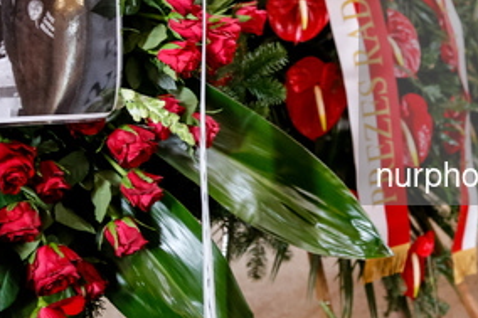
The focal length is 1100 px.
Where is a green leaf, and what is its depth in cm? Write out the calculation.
Position in the image: (278, 185)
Opposite edges: (167, 140), (389, 254)
Size in the image = sqrt((389 - 167)^2 + (254 - 140)^2) = 250 px
Actual size ≈ 27.4 cm
Depth = focal length * actual size / size in the image = 1100 * 27.4 / 250 = 120.6 cm
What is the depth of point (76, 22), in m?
1.122
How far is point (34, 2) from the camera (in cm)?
110.6
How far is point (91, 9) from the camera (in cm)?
113.0
